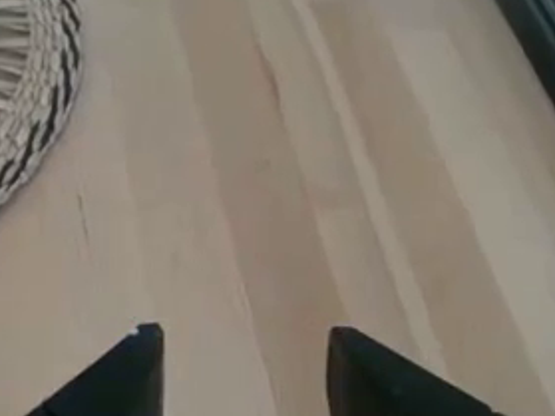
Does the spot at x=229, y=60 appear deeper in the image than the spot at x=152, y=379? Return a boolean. True
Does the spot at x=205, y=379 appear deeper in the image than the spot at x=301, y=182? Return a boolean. False
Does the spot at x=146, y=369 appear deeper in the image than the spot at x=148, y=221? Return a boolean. False
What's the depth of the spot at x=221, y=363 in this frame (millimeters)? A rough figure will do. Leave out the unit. 298
